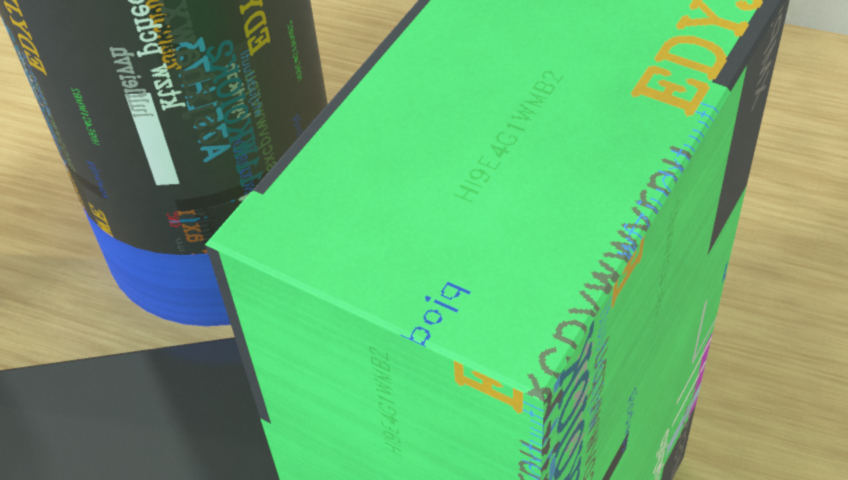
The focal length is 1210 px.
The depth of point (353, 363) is 20 centimeters.
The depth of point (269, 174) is 21 centimeters.
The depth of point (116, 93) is 33 centimeters.
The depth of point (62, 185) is 46 centimeters.
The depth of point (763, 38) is 22 centimeters.
